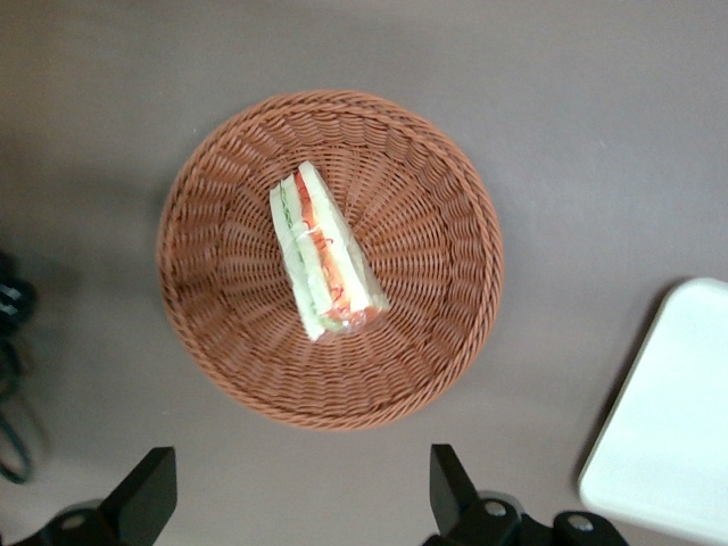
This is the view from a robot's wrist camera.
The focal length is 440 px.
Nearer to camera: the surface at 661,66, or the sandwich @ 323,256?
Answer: the sandwich @ 323,256
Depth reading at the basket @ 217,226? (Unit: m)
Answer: around 0.40 m
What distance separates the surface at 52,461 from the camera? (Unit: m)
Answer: around 0.48 m
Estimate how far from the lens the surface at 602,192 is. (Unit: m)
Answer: around 0.41 m
